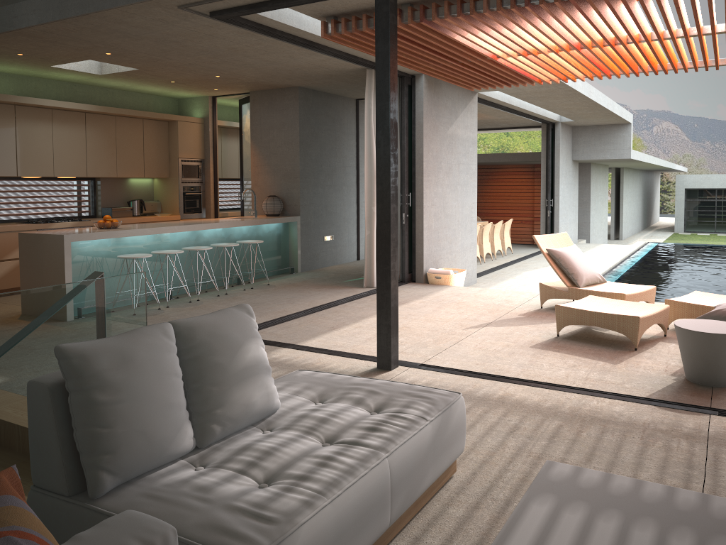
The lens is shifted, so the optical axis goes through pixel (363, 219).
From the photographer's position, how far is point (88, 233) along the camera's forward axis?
22.0 ft

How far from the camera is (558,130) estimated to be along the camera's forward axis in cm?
1594

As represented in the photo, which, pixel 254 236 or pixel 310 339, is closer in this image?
pixel 310 339

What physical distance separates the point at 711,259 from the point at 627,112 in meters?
4.08

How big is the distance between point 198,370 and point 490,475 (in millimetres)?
1513

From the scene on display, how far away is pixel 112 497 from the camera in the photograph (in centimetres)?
202

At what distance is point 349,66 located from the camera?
27.1ft

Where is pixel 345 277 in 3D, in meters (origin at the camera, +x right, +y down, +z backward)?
(-0.26, 0.87, -9.42)

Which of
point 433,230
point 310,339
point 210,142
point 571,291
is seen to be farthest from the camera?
point 210,142

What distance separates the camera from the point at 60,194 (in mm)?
9457

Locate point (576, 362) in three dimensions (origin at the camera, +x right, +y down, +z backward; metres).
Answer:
(1.68, 1.13, -4.95)

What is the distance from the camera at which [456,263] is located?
1002cm

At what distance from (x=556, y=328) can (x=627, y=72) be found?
386cm

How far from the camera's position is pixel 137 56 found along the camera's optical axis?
24.7ft

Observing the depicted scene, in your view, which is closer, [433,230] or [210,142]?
[433,230]

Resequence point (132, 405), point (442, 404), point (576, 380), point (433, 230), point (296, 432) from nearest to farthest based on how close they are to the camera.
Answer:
point (132, 405) → point (296, 432) → point (442, 404) → point (576, 380) → point (433, 230)

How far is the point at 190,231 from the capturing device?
8.19 metres

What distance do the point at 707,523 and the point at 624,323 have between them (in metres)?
3.41

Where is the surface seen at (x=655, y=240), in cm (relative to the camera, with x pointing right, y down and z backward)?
(1184, 85, -2537)

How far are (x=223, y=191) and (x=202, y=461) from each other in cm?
1052

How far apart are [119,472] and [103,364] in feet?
1.16

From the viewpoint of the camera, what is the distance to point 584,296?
6692 mm

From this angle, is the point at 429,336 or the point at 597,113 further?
the point at 597,113
